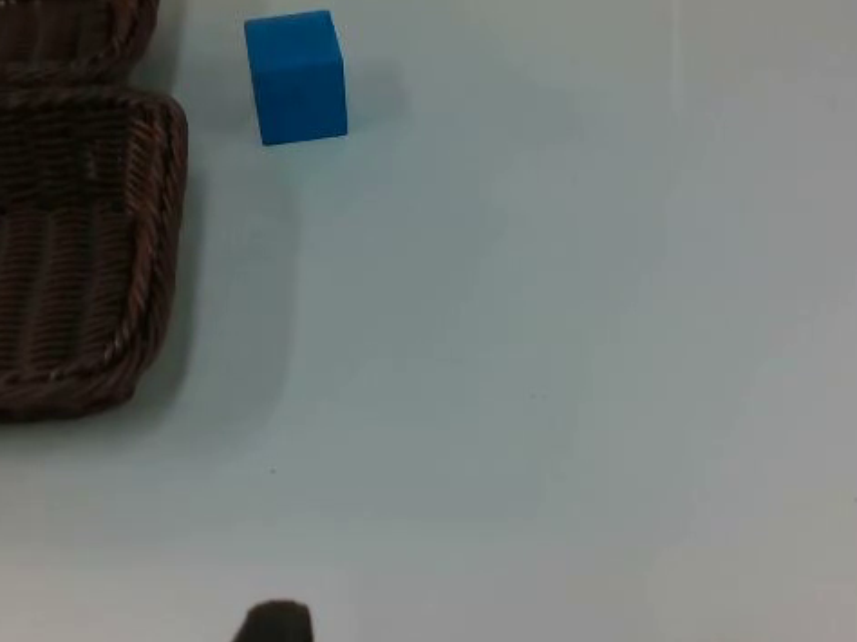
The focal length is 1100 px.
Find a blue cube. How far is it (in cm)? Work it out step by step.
Location: (295, 76)
Edge pixels: (290, 15), (306, 139)
Span in pixels = √((306 − 290)² + (139 − 15)²) = 125 px
Real span ≈ 6.7 cm
Depth = focal length × real span ÷ span in pixels = 1100 × 6.7 ÷ 125 = 59.0 cm
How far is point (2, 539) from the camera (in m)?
0.456
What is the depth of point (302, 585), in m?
0.436
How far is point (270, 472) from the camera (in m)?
0.473
